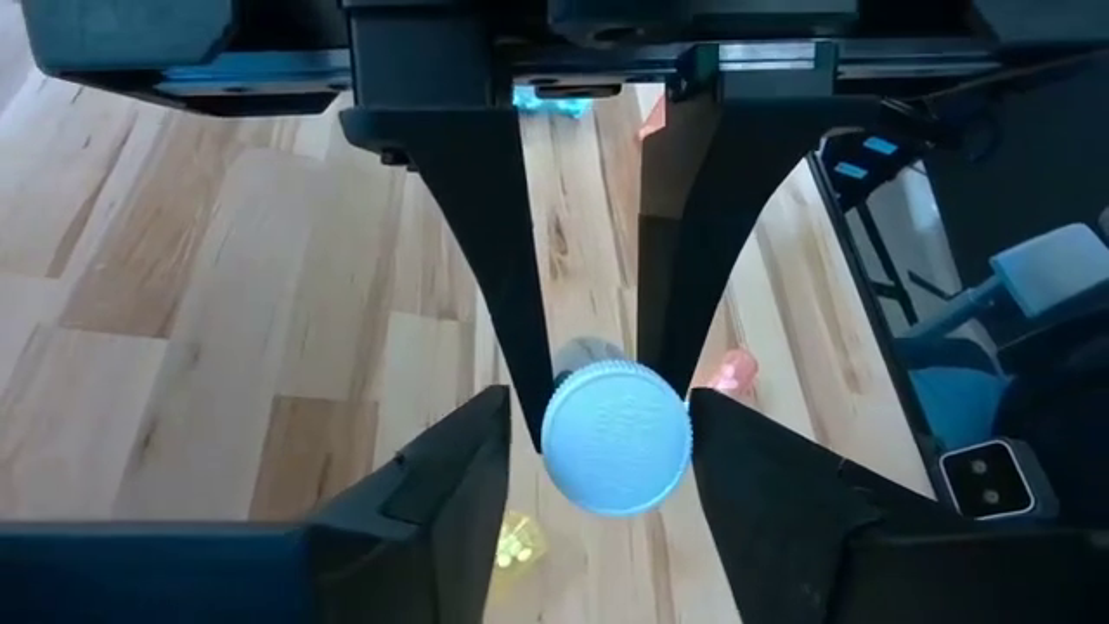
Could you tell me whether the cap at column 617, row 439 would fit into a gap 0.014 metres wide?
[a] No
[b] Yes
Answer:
[a] No
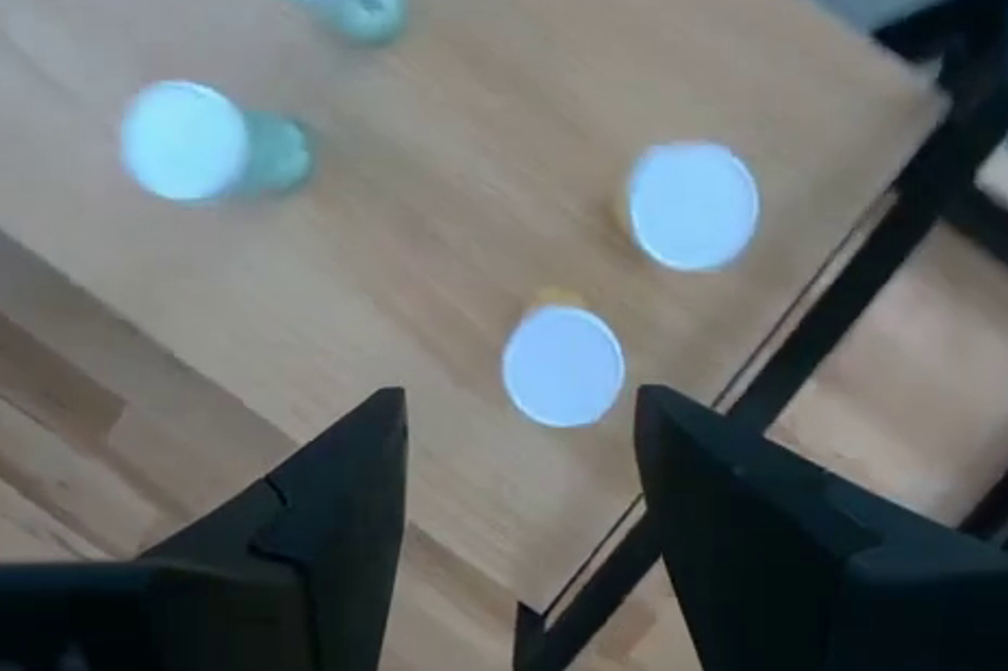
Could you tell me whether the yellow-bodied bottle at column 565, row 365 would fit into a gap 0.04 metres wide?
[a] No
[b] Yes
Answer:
[b] Yes
